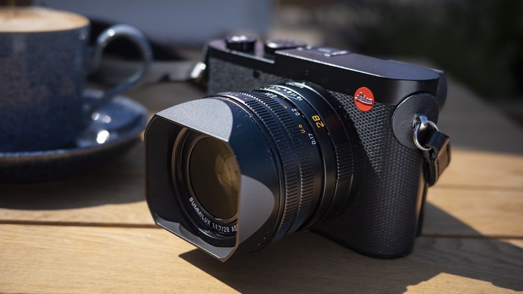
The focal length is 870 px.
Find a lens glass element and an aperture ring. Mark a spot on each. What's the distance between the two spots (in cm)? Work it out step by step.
Lens glass element: pixel (215, 177), depth ≈ 34.7 cm
Aperture ring: pixel (303, 170), depth ≈ 33.3 cm
Gap across the image ≈ 3.5 cm
Depth gap = 34.7 - 33.3 = 1.4 cm
Distance = √(gap across the image² + depth gap²) = √(3.5² + 1.4²) = 3.8 cm
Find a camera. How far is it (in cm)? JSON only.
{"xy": [295, 150], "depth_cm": 33.3}
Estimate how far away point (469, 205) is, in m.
0.41
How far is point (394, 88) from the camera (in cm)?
33.9
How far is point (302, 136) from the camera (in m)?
0.34
